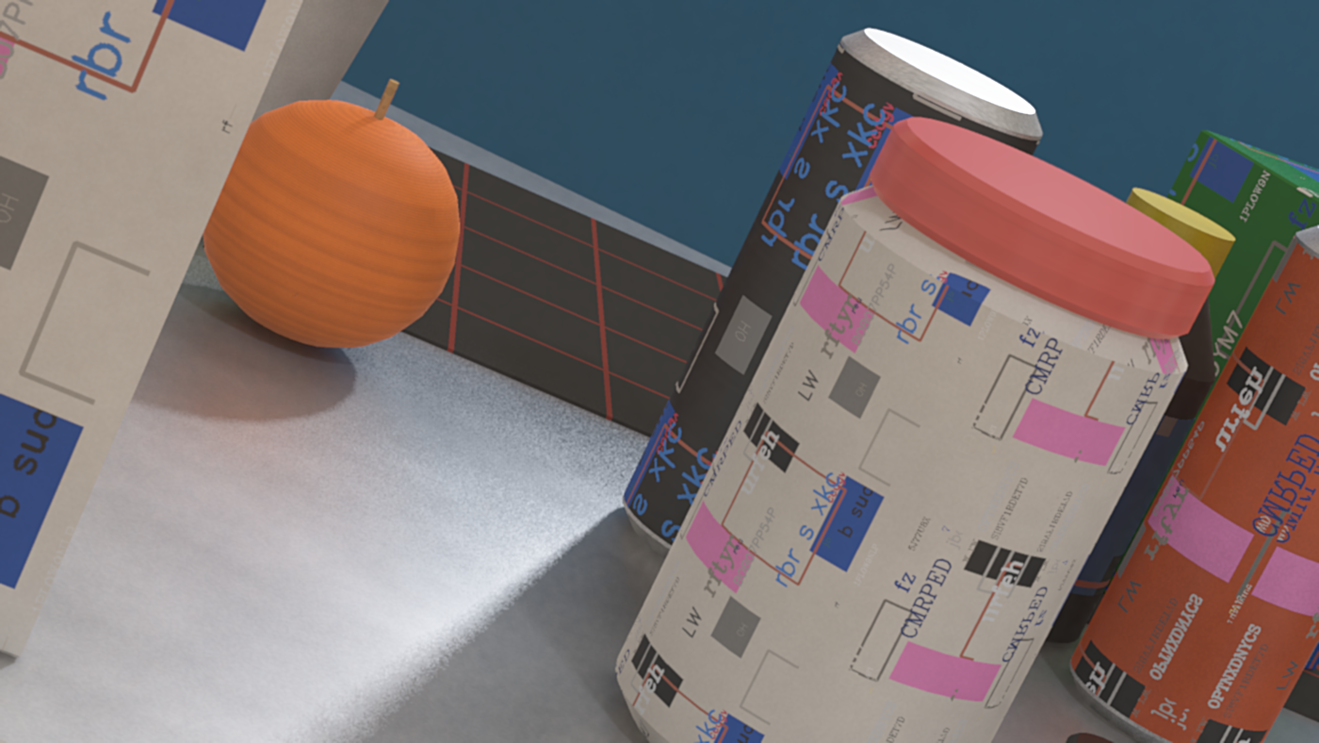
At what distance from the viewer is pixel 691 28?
4.697 feet

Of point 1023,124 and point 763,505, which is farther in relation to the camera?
point 1023,124

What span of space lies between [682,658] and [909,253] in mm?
95

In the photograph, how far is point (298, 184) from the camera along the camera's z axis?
0.75 metres

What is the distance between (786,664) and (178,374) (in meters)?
0.18

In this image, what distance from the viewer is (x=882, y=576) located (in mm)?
604

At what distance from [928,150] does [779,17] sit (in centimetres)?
83.0

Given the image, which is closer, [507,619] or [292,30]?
[507,619]

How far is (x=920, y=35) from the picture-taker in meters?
1.42

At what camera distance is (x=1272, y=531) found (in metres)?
0.76

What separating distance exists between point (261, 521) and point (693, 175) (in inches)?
31.76

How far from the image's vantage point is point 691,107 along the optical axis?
1.44 m

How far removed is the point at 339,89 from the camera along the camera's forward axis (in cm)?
107.2

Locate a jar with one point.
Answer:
(918,456)

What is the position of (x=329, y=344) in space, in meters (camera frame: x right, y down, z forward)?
(-0.082, -0.007, 0.773)

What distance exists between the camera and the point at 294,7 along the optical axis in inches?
20.09

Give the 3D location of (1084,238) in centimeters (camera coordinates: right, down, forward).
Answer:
(8.1, -2.5, 59.0)

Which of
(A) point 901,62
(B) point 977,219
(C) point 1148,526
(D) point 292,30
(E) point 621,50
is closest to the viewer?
(B) point 977,219
